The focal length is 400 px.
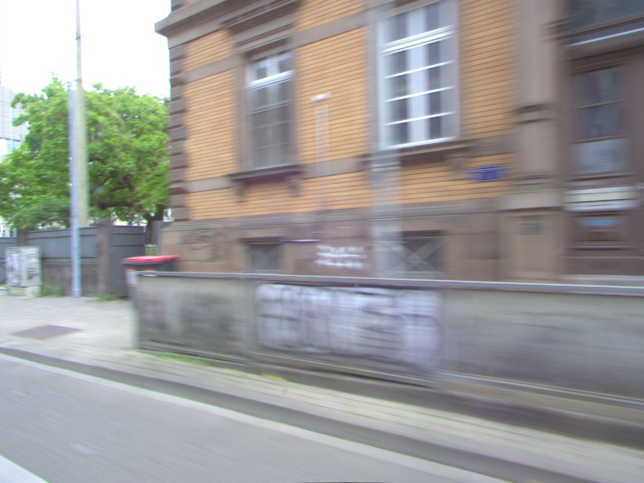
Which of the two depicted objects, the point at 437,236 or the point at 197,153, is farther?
the point at 197,153

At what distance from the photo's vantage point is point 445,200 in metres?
6.00

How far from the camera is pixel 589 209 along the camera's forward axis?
5.44 m

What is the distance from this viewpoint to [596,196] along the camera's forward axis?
538cm

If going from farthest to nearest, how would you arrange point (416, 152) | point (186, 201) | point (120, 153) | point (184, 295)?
point (120, 153) → point (186, 201) → point (416, 152) → point (184, 295)

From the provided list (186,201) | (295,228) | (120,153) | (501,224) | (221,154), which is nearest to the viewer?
(501,224)

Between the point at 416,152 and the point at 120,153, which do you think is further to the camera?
the point at 120,153

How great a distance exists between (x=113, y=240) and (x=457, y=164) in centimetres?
885

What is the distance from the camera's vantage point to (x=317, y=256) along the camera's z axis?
6.96m

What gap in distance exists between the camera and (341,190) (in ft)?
22.8

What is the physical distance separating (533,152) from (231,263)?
5684 millimetres

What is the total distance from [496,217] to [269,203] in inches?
167

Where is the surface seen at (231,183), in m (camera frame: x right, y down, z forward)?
(-1.87, -1.16, 8.34)

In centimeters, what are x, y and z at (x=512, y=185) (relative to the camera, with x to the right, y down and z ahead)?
(253, -71, 511)

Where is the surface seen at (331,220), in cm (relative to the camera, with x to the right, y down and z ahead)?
(17, -35, 687)

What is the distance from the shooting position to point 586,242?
17.9 ft

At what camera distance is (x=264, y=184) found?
7.87 meters

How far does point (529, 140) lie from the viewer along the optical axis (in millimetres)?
4979

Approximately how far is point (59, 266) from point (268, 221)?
7.68m

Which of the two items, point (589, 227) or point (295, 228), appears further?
point (295, 228)

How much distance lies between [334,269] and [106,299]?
6592 millimetres

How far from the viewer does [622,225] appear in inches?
206

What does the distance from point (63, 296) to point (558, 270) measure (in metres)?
12.0
